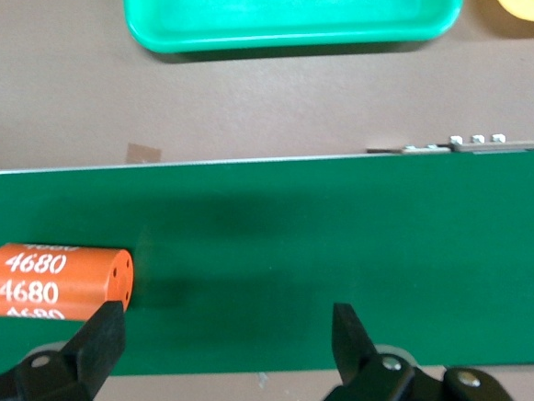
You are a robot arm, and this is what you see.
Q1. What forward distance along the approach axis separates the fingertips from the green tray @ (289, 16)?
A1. Roughly 0.144m.

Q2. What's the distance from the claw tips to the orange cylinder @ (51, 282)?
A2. The orange cylinder @ (51, 282) is 0.111m away.

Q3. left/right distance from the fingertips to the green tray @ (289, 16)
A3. My estimate is 0.040m to the right.

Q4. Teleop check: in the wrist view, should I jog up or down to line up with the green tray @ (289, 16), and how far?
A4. 0.179m up in the wrist view.

